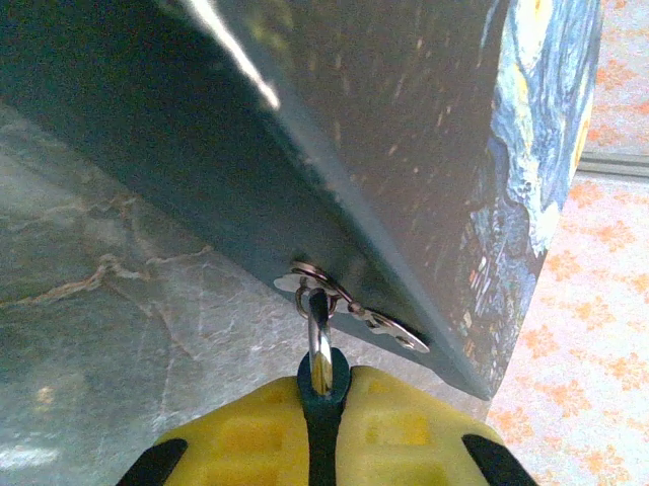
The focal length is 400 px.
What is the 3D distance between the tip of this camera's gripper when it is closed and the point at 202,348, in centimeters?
5.1

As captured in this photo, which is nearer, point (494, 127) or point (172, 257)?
point (494, 127)

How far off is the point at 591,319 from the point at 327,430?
730 mm

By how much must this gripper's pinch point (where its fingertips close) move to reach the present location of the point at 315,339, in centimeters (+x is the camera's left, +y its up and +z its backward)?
(0.2, 1.6, 1.6)

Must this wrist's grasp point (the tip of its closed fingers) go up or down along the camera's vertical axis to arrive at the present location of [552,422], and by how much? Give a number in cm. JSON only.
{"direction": "down", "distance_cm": 24.5}

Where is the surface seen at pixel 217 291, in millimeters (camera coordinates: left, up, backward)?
(32, -15, -126)

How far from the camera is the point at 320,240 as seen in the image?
0.062 metres

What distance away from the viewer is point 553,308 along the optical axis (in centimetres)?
67.9

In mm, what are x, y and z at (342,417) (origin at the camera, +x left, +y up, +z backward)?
(-4, -31, -71)

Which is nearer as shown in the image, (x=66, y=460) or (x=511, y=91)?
(x=511, y=91)

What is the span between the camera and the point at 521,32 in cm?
7.5

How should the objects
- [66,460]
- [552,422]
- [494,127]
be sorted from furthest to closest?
[552,422] > [66,460] > [494,127]

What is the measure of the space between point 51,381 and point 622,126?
0.801m

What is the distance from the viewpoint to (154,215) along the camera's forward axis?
0.104 metres

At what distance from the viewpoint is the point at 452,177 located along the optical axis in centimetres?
6.8

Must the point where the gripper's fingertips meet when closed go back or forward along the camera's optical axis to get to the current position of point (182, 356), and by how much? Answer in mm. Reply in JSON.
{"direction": "forward", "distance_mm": 28}

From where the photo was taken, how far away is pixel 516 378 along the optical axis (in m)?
0.663

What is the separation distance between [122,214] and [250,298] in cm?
5.6

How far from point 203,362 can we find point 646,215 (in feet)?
2.619

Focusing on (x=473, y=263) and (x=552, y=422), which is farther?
(x=552, y=422)

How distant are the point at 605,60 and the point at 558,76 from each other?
0.581m

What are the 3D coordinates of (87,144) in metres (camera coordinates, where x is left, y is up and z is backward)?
(0.046, 0.020, -0.078)

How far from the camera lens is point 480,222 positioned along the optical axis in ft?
0.270

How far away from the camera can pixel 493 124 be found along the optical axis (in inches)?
2.98

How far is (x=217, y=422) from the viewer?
7.0 cm

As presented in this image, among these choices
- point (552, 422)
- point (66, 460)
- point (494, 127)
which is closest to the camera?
point (494, 127)
